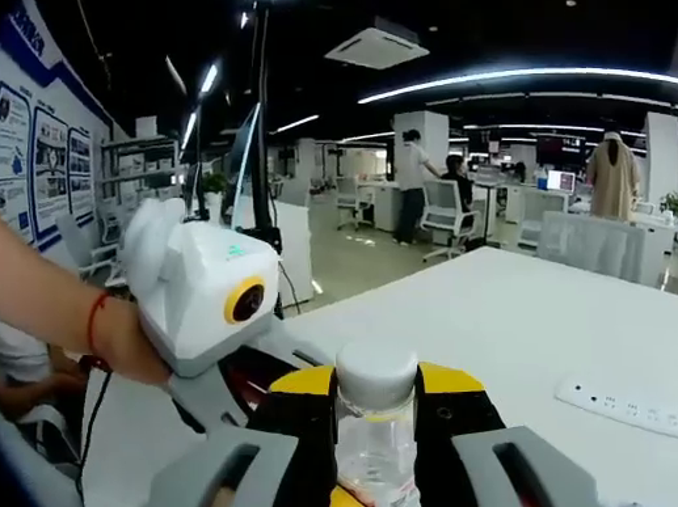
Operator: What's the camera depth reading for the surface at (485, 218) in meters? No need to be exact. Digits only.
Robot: 3.2
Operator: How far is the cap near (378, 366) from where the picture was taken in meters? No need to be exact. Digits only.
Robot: 0.1
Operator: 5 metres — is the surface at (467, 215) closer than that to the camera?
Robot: yes
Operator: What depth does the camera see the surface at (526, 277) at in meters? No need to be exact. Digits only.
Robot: 0.6
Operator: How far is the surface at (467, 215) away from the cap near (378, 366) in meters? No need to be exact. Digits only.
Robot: 2.8
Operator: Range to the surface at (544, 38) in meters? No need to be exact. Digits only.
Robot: 1.7
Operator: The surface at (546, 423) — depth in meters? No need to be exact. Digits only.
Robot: 0.2
